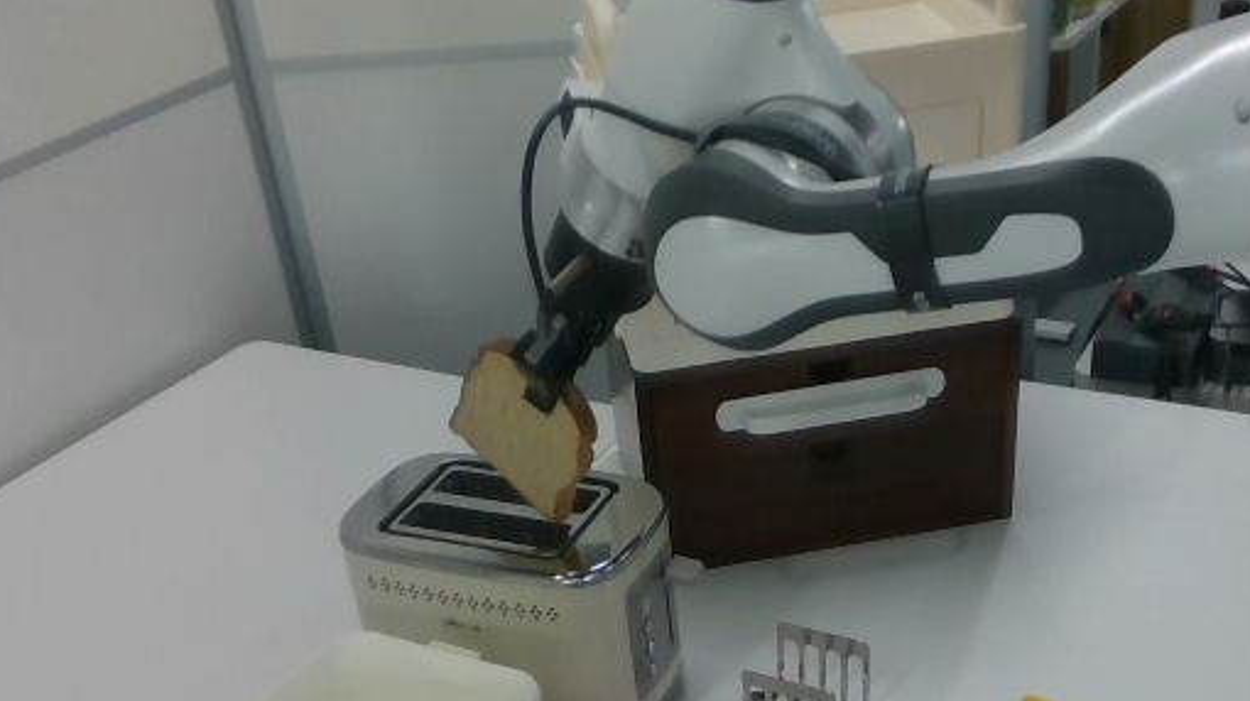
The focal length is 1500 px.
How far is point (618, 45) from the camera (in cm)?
79.8
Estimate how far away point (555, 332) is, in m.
0.935
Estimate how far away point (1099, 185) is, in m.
0.648
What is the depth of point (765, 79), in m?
0.778
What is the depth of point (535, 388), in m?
1.015
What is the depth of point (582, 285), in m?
0.908
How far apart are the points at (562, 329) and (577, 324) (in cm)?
1.1
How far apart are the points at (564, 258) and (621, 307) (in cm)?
4.6
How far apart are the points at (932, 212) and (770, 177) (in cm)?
8.7
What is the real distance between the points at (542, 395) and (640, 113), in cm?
26.4
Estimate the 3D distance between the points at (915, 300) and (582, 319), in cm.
28.5
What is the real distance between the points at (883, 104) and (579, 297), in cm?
22.4
